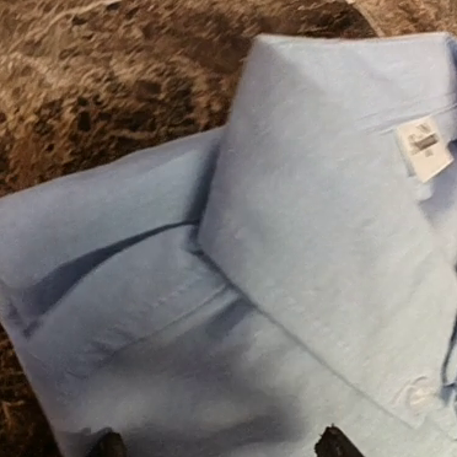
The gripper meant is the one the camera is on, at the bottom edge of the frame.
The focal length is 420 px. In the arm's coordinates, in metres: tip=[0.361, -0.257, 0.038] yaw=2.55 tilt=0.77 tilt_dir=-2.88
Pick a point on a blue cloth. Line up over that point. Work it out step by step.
Blue cloth: pixel (232, 290)
Spot straight below the gripper: (205, 440)
Offset right in the picture ≈ 0.006 m
Offset up in the picture ≈ 0.040 m
Picture right, in the arm's axes = (cos(yaw), sin(yaw)) = (cos(2.55), sin(2.55)) = (-0.830, 0.558)
Picture up, in the arm's axes = (-sin(yaw), cos(yaw)) = (-0.558, -0.830)
Move = offset right * picture right + offset up * picture up = 0.006 * (-0.830, 0.558) + 0.040 * (-0.558, -0.830) = (-0.027, -0.030) m
Goal = tip + move = (0.361, -0.257) + (-0.027, -0.030) = (0.334, -0.287) m
Distance to move = sqrt((-0.027)^2 + (-0.030)^2) = 0.040 m
Already lined up (within 0.02 m)? 0.040 >= 0.02, so no
